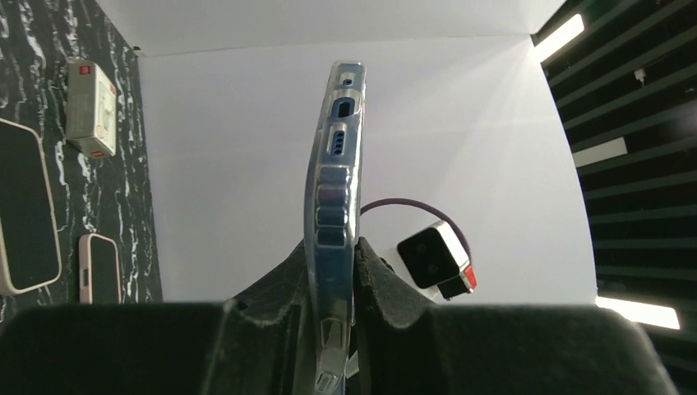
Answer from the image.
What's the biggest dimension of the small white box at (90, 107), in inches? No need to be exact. 5 inches
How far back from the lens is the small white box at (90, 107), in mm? 435 millimeters
